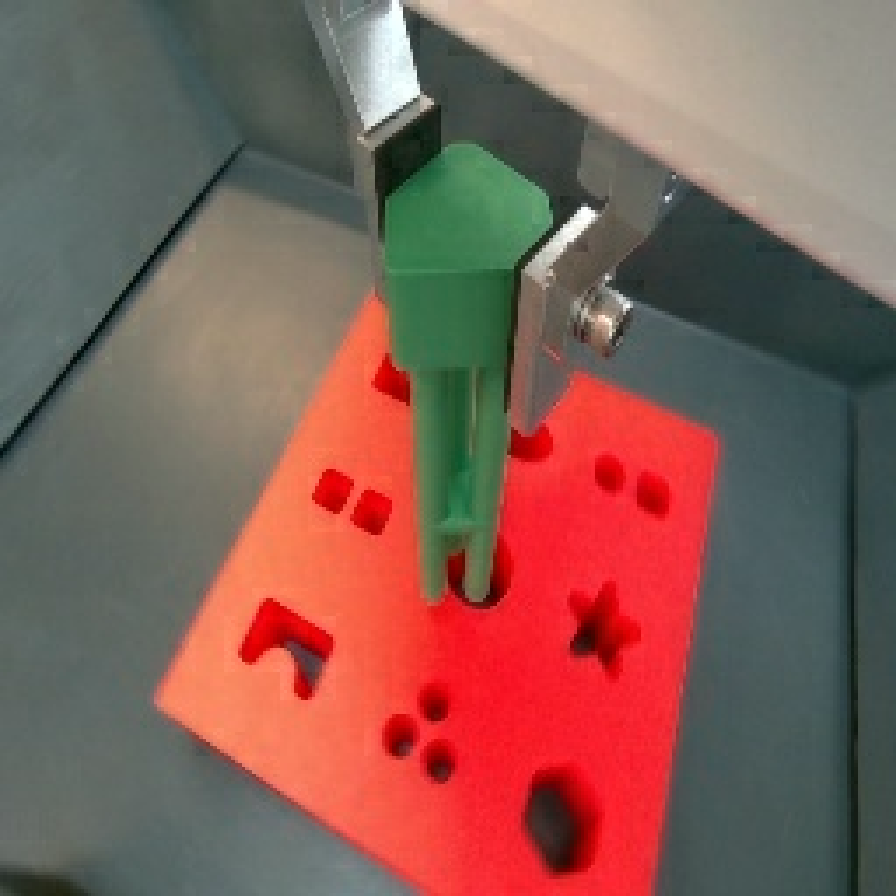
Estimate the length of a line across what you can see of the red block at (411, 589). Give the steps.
True size: about 22.6 cm
Edges: (255, 517), (677, 712)
Size in pixels = sqrt((677 - 255)^2 + (712 - 517)^2) = 465 px
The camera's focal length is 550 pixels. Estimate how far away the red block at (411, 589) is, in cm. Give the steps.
Depth = focal length * true size / size in pixels = 550 * 22.6 / 465 = 26.7 cm
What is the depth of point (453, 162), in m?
0.138
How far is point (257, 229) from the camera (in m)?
0.461
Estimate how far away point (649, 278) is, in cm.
41.9
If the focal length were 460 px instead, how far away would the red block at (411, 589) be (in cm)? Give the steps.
Depth = focal length * true size / size in pixels = 460 * 22.6 / 465 = 22.4 cm
